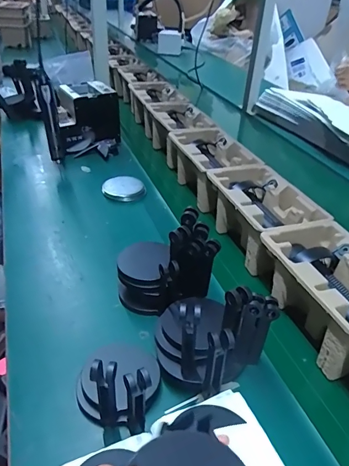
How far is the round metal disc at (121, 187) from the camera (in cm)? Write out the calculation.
Edges: (101, 189), (145, 189)
Actual size ≈ 10.4 cm
Size in the image = 145 - 101 = 44 px
Focal length ≈ 380 px
Depth = focal length × actual size / size in the image = 380 × 10.4 / 44 = 89.8 cm
